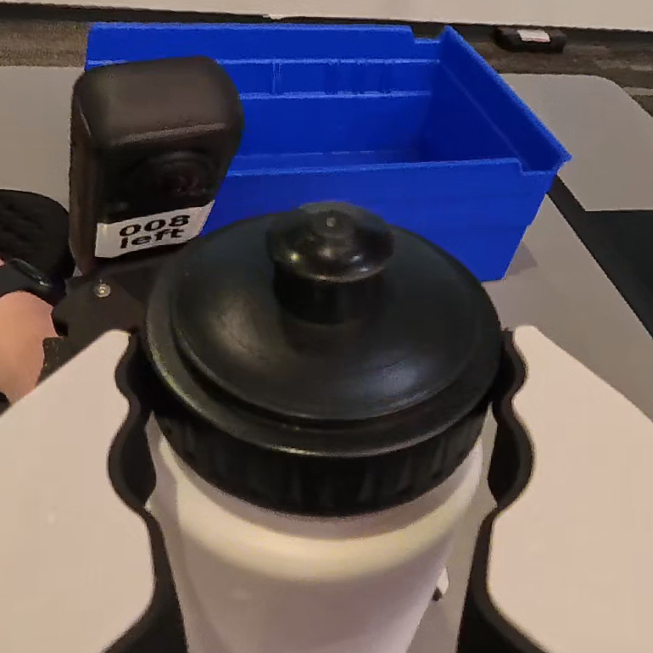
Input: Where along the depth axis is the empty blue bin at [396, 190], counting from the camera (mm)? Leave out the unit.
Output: 407
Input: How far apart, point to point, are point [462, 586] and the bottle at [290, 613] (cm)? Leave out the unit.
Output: 20.5
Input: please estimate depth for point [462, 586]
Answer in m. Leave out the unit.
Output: 0.314
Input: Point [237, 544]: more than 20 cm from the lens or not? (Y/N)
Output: N
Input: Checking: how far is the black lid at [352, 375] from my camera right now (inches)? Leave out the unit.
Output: 4.5
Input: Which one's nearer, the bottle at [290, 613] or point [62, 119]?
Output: bottle at [290, 613]
